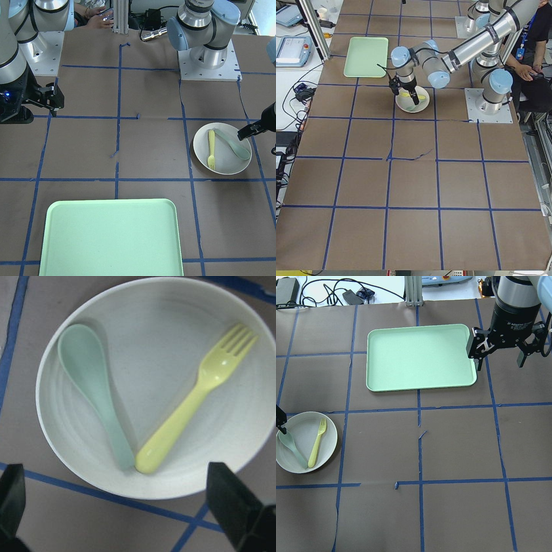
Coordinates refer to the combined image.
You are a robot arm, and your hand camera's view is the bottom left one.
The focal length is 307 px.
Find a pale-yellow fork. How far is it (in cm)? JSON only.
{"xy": [197, 403], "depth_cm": 26.4}
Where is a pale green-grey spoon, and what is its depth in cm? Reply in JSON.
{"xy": [96, 391], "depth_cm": 26.3}
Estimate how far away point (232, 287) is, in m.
0.233
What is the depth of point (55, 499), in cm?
33.9
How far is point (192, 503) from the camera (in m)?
0.333
